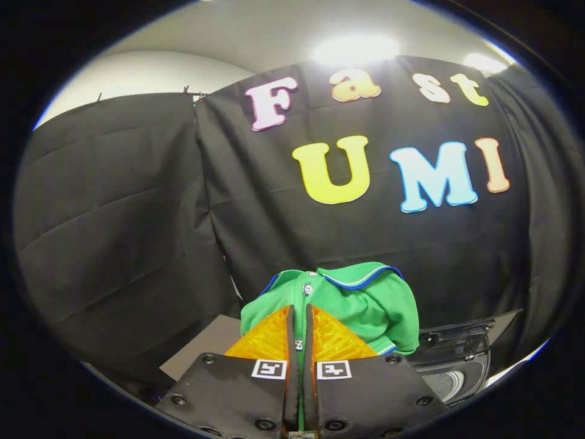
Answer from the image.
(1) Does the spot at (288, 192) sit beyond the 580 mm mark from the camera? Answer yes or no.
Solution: yes
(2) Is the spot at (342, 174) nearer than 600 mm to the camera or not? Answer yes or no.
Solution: no
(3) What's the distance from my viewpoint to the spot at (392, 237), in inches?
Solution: 31.5 in
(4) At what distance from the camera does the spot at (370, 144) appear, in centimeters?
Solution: 77.1 cm
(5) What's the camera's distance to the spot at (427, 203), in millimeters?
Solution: 720 mm
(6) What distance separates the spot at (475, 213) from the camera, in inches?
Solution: 24.5 in
